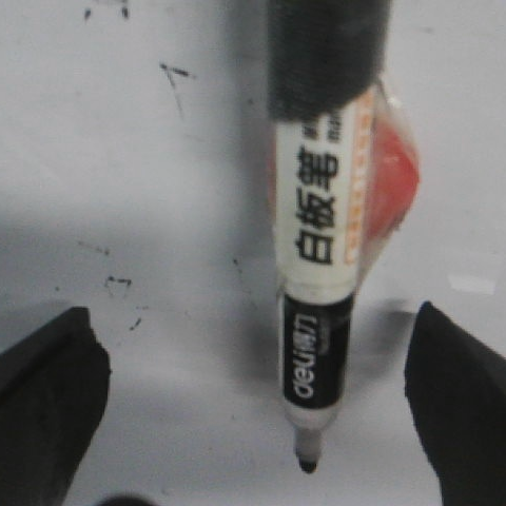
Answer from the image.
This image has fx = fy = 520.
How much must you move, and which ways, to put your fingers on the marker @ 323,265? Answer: Right 0.4 inches, up 1.4 inches, back 0.7 inches
